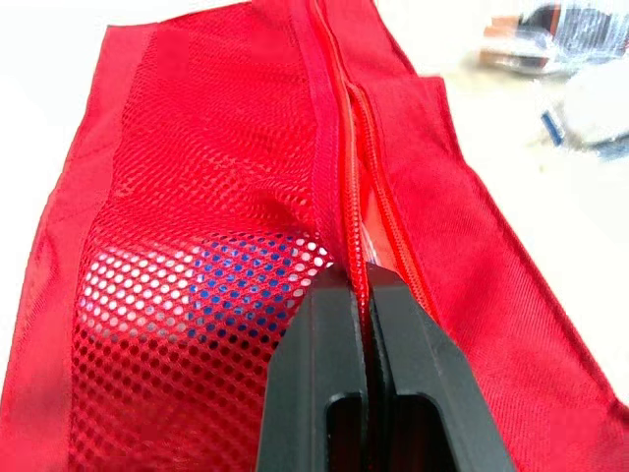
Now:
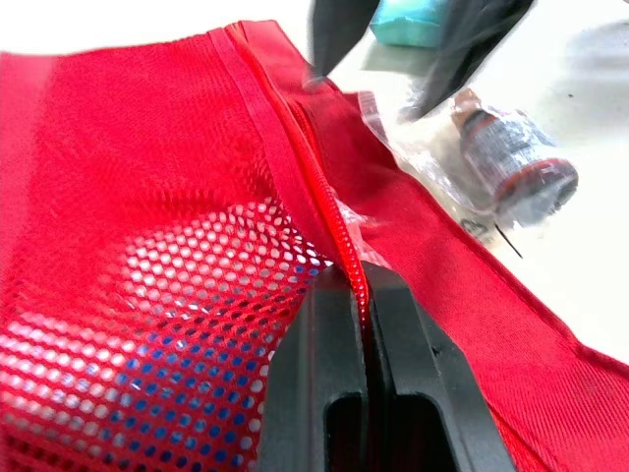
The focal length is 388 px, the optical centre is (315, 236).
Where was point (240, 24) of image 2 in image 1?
out of view
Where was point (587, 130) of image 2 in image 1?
out of view
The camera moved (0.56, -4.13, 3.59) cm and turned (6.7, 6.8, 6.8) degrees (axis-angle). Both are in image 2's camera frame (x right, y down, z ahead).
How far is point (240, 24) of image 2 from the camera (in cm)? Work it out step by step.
In image 1: out of view, so can't triangulate
Estimated depth ~ 20.2 cm
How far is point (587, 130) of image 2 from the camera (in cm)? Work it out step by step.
In image 1: out of view, so can't triangulate
Estimated depth ~ 17.0 cm
